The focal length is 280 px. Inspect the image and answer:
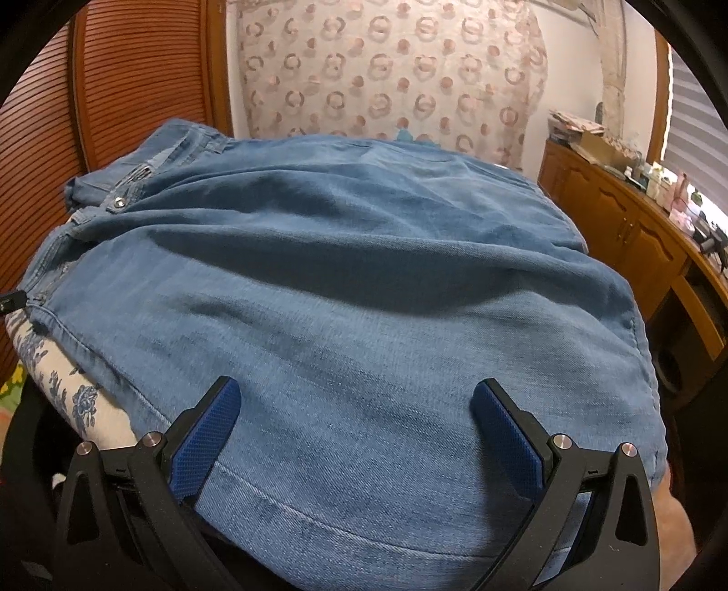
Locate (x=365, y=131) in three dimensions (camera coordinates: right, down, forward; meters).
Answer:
(0.071, -1.267, 1.824)

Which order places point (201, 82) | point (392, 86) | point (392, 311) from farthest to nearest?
point (392, 86), point (201, 82), point (392, 311)

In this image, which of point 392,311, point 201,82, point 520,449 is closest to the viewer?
point 520,449

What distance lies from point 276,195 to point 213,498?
0.610 feet

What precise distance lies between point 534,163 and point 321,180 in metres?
2.28

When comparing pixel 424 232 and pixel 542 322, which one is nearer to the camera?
pixel 542 322

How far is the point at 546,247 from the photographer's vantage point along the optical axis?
152 millimetres

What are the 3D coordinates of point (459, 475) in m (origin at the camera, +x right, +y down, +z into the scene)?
(0.036, 0.062, 0.079)

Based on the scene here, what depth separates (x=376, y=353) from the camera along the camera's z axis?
0.11 m

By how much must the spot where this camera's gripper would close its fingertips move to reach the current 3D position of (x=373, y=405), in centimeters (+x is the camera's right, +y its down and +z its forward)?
(0.5, 0.2, -3.1)

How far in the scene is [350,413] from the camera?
0.10m

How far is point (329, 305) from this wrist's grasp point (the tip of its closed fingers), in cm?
3.7

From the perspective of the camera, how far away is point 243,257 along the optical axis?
149mm

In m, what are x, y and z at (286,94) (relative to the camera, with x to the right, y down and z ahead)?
(-0.531, -1.579, 1.671)

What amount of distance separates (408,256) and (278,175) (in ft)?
0.40

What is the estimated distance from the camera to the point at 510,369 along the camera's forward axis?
0.11 meters

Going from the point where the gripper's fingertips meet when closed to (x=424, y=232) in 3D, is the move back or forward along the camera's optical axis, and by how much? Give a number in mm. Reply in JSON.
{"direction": "forward", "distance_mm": 34}

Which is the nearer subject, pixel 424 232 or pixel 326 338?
pixel 326 338

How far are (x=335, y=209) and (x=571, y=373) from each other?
6.57 inches

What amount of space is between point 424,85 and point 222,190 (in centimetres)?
203.0

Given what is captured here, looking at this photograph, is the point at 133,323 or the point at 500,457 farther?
the point at 133,323

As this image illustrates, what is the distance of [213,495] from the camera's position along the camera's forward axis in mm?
67

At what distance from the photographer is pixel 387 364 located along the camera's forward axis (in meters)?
0.11

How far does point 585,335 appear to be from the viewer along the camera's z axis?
113 millimetres

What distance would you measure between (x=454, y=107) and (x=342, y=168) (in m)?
1.98

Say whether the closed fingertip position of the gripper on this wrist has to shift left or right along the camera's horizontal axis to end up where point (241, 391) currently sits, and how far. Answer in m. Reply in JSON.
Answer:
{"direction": "left", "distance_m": 0.046}

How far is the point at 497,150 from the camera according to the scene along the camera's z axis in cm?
166.7
